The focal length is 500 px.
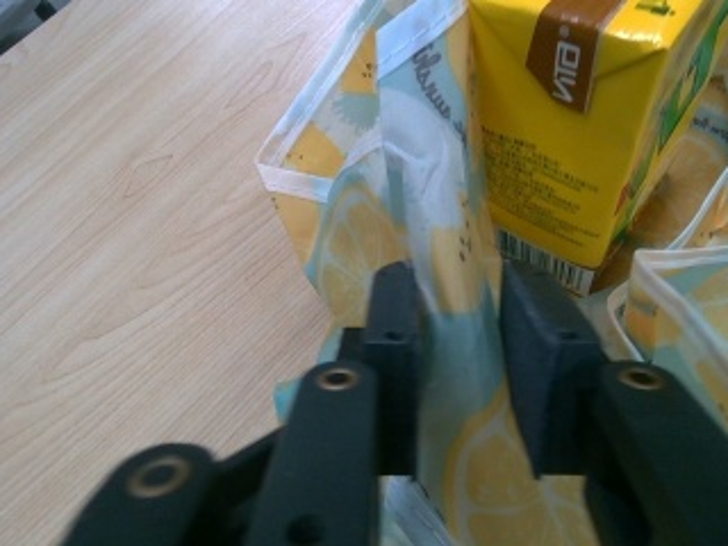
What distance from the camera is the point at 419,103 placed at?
84 millimetres

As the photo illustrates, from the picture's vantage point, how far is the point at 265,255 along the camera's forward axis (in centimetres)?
21.7

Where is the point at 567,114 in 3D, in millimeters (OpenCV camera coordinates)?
(44, -34, 104)

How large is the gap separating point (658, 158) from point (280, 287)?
0.474ft

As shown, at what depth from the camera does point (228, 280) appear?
216mm

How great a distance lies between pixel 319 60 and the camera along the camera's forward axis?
263 millimetres

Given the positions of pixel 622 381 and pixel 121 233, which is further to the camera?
pixel 121 233

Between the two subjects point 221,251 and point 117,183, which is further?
point 117,183

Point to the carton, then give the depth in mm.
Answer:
(574,137), 108 mm

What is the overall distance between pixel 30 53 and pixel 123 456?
0.947 feet

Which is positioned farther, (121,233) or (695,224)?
(121,233)

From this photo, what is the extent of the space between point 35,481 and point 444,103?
8.31 inches

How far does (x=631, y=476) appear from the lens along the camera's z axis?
0.054 meters

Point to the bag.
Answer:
(358, 228)

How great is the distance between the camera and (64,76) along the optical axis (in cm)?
31.9

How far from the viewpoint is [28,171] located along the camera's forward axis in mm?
287

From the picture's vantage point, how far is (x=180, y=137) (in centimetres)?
26.5

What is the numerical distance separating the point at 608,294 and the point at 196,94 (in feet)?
0.768

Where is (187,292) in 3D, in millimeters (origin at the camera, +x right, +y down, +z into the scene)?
(-75, 8, 220)
